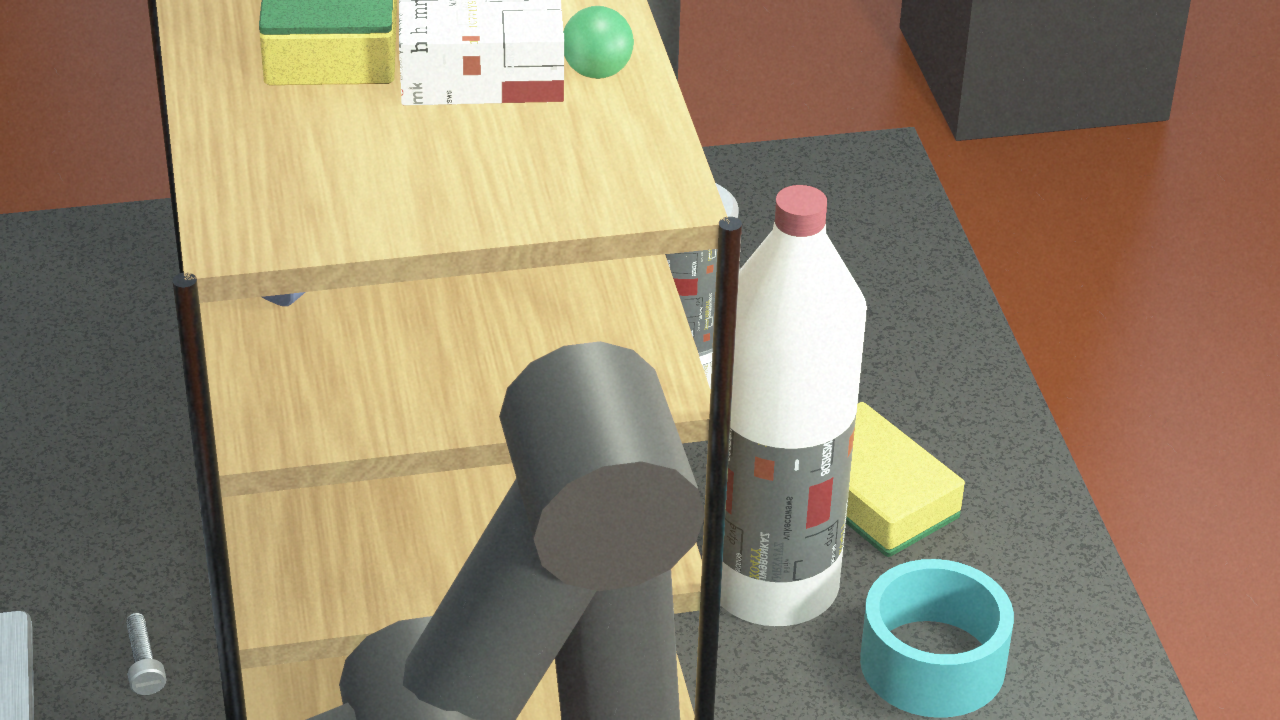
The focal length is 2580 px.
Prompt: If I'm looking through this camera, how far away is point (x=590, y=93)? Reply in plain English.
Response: It's roughly 4.6 feet from the lens.

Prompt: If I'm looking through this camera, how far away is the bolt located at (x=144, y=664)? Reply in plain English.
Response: It's roughly 5.3 feet from the lens.

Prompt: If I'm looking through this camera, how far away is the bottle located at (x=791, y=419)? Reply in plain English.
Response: It's roughly 5.1 feet from the lens.

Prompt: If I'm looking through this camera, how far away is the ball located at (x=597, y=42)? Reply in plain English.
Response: It's roughly 4.6 feet from the lens.

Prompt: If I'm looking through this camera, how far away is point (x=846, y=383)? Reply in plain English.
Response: It's roughly 5.1 feet from the lens.

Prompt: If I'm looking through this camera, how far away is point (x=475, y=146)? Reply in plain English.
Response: It's roughly 4.5 feet from the lens.

